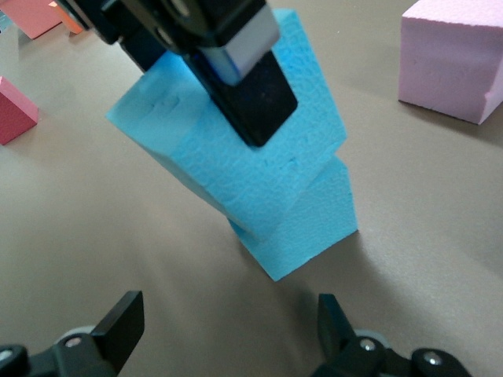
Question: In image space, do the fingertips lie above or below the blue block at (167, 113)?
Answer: Below

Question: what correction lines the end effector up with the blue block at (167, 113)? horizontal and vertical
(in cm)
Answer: Left 2 cm, then up 9 cm

